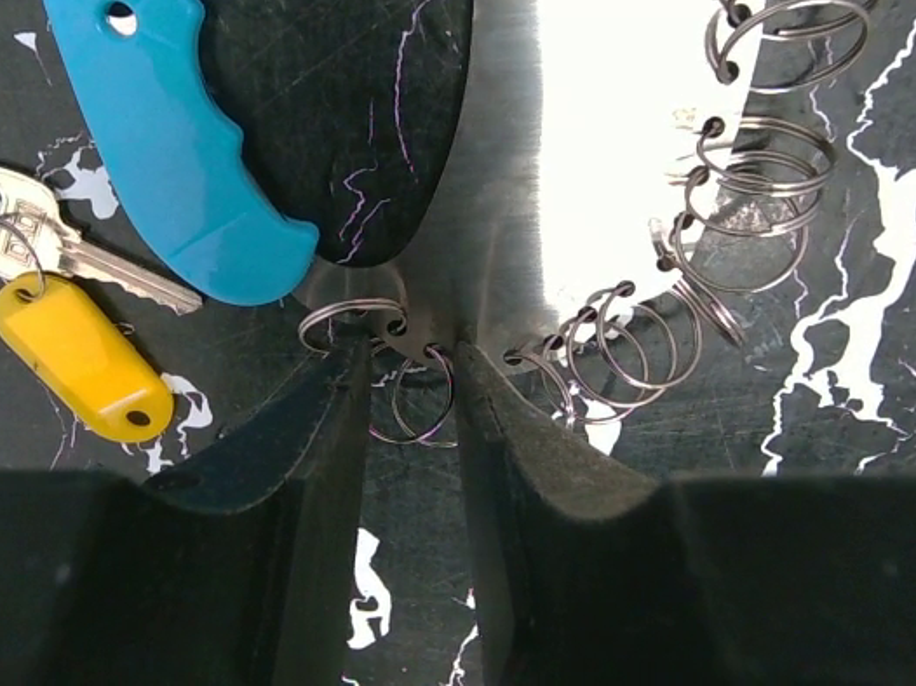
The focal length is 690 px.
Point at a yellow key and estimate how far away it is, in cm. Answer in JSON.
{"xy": [58, 329], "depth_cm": 14.9}
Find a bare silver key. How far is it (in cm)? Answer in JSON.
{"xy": [26, 202], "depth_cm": 13.9}
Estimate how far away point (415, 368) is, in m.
0.157
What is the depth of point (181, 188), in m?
0.131
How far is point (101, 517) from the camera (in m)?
0.033
